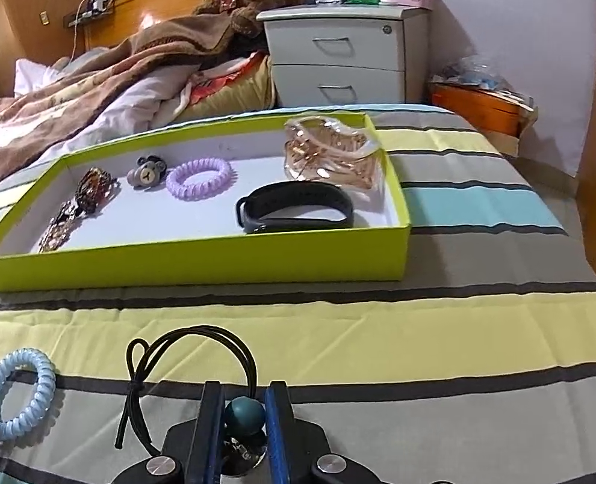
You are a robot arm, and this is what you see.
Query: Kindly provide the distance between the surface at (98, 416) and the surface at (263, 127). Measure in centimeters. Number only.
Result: 23.6
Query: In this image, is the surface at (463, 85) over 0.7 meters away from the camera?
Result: yep
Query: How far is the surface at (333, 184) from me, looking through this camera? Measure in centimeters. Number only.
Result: 22.7
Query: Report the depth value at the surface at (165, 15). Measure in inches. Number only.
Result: 58.4
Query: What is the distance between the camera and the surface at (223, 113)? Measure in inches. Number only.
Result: 36.8
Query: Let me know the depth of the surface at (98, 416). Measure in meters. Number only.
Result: 0.130
